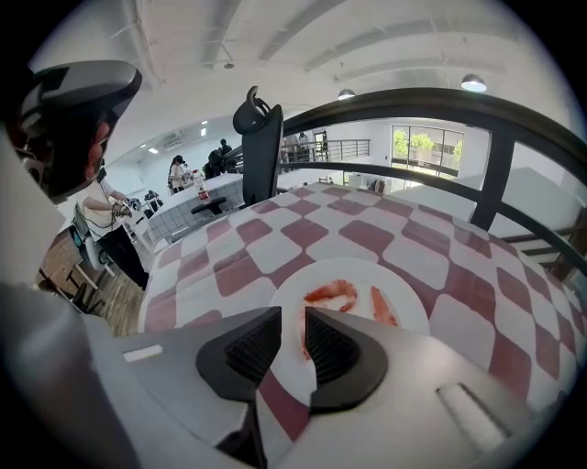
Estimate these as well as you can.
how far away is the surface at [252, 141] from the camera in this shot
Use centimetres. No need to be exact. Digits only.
60
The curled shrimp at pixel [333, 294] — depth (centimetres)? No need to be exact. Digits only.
14
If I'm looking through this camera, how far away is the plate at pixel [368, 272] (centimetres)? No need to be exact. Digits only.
14
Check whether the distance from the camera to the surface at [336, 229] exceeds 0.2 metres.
yes
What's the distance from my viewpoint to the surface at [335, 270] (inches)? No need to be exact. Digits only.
6
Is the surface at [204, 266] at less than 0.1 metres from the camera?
no
